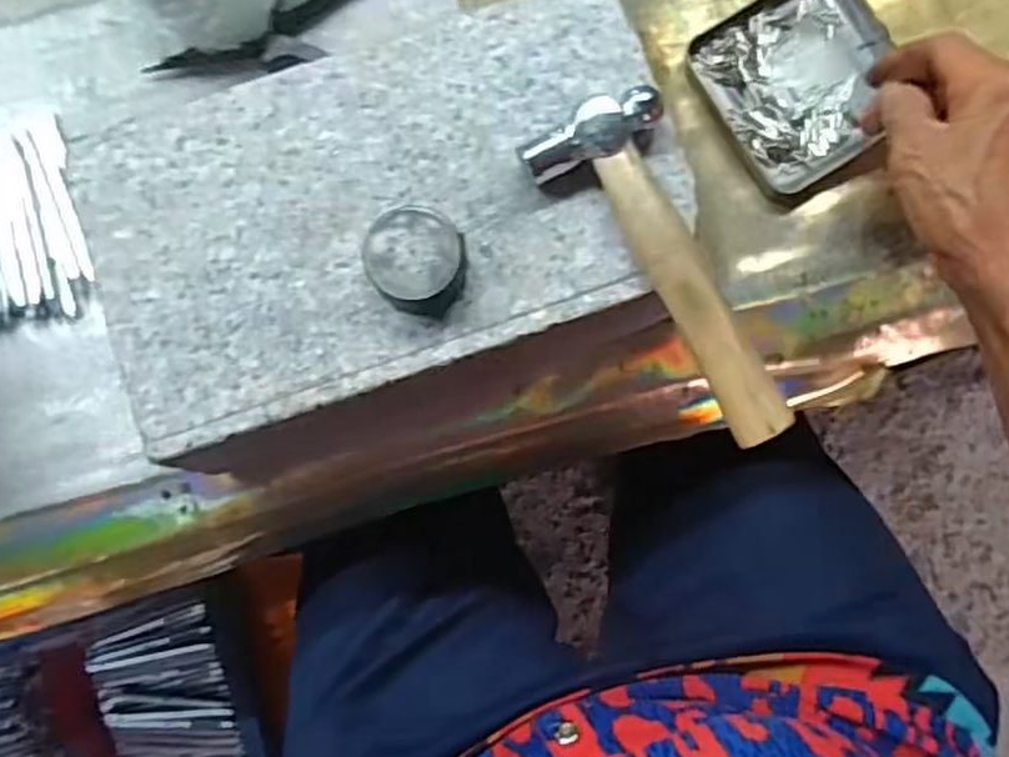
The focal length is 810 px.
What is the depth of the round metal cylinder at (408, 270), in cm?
32.2
